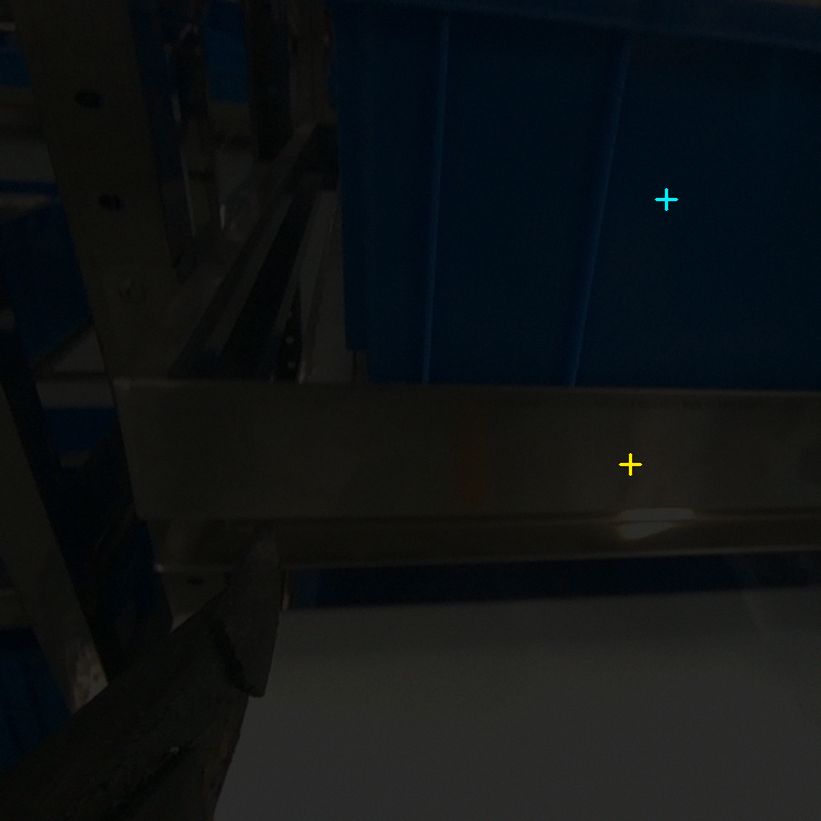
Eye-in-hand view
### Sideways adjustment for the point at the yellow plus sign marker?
right: 5.4 centimeters

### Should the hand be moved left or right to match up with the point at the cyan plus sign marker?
right

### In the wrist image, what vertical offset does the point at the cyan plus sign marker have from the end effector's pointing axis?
up: 0.8 centimeters

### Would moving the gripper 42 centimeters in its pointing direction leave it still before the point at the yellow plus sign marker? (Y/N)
N

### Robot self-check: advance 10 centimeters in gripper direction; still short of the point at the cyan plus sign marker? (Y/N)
Y

